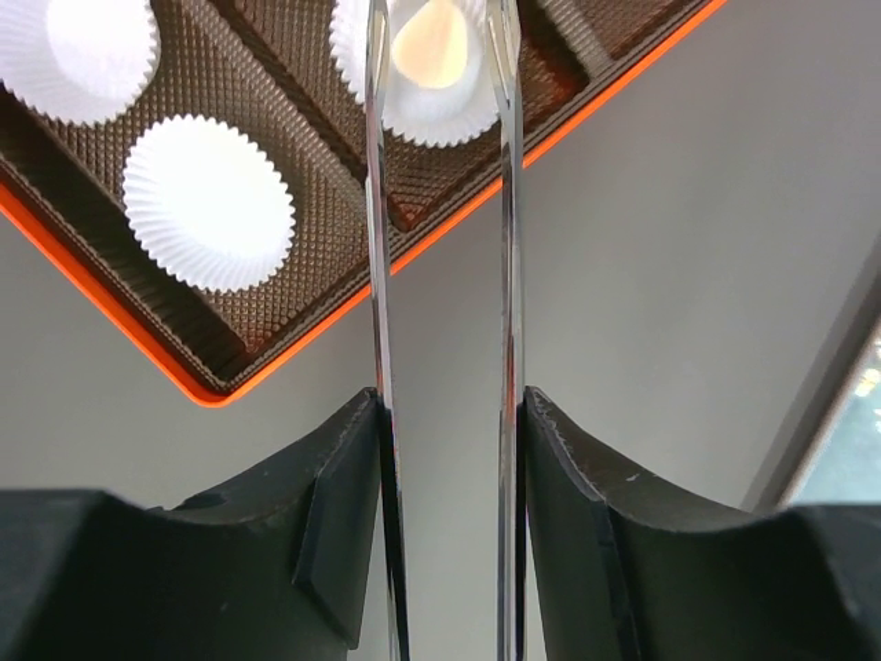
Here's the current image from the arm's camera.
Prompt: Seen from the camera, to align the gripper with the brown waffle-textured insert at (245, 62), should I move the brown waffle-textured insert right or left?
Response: right

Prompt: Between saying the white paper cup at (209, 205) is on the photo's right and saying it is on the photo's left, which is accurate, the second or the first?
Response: the second

